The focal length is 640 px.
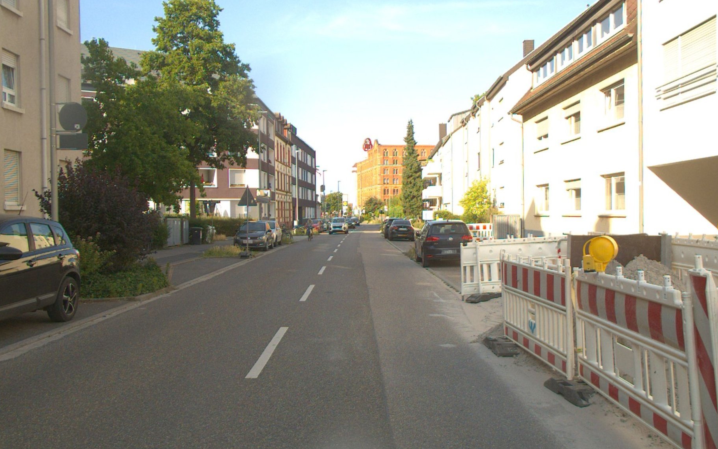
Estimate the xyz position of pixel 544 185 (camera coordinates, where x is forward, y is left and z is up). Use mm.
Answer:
(28096, -8199, 1647)

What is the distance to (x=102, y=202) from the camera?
14.3m

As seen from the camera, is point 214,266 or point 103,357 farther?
point 214,266

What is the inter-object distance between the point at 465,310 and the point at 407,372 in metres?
4.70

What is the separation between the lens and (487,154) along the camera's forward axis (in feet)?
153

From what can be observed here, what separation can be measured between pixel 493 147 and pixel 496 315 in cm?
3638

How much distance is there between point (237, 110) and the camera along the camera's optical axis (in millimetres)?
44384

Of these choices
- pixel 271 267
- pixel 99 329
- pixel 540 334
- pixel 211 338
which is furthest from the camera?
pixel 271 267

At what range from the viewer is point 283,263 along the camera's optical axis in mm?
22705

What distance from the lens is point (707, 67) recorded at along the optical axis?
14.5 meters

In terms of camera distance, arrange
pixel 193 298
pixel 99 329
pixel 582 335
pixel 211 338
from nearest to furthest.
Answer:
pixel 582 335 < pixel 211 338 < pixel 99 329 < pixel 193 298

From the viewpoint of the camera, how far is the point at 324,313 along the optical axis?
10630 millimetres

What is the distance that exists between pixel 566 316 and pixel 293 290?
8723 millimetres

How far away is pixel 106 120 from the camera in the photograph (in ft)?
111

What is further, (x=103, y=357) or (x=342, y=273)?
(x=342, y=273)

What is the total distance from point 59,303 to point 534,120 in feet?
77.0

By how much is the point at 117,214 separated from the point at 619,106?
15.2m

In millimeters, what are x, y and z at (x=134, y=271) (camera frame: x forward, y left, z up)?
(14398, 5023, -999)

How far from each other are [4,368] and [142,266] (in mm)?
7695

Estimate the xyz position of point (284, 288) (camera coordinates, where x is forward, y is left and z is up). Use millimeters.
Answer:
(14454, 1675, -1379)

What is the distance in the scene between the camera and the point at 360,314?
10.4 m

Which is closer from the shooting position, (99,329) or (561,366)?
(561,366)

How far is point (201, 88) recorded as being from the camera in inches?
1682
